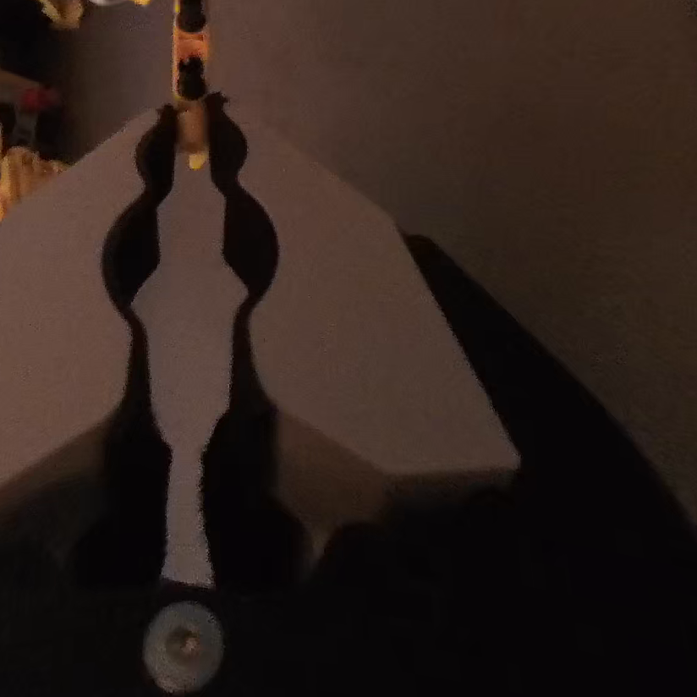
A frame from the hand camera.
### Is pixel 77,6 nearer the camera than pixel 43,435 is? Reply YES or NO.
NO.

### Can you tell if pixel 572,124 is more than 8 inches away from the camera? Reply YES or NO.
NO.

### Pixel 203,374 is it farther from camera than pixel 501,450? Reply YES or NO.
YES.

